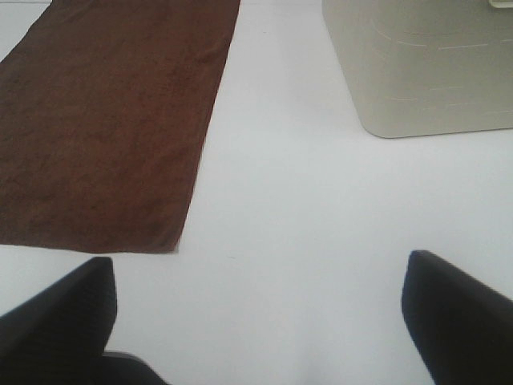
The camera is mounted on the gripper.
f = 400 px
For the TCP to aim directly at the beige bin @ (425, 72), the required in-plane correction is 6.6 in to the right and 1.1 in up.
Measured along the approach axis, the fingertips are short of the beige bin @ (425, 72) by 11.5 in.
